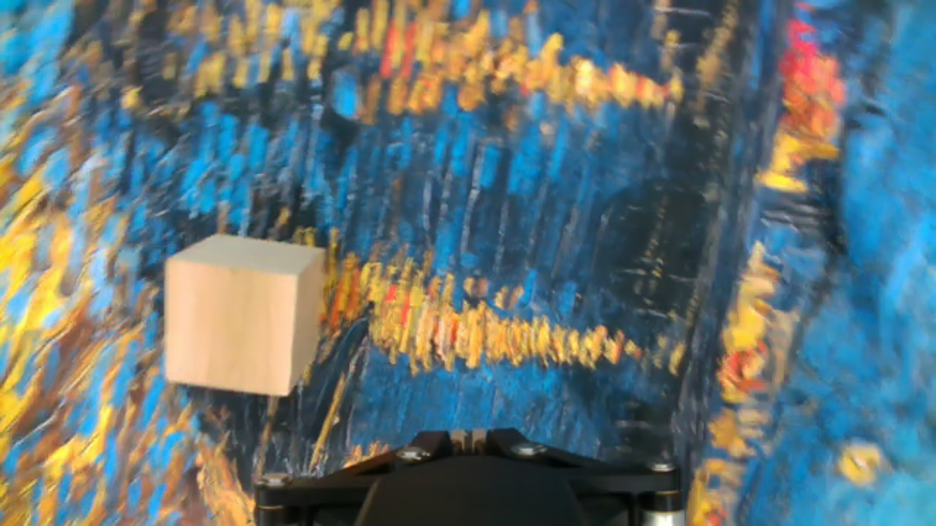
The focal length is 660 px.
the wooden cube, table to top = 6.0 cm
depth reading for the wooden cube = 30.6 cm
